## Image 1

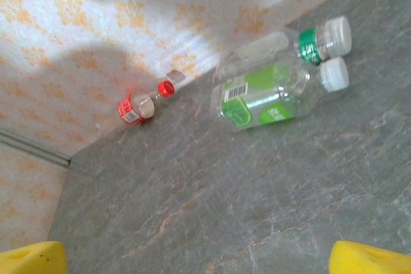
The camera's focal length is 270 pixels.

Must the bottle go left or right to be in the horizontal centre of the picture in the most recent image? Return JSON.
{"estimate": "left"}

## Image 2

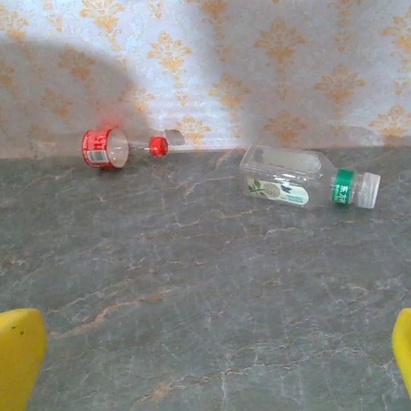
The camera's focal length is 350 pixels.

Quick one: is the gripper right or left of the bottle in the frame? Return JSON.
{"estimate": "left"}

